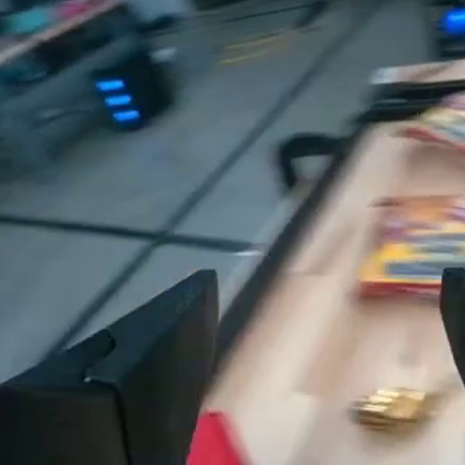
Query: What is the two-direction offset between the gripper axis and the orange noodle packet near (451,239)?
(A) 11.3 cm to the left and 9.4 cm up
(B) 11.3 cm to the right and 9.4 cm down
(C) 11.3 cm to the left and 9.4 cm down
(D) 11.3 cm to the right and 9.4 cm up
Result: B
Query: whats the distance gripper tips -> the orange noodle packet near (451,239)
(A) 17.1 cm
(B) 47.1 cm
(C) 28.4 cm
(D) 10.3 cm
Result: C
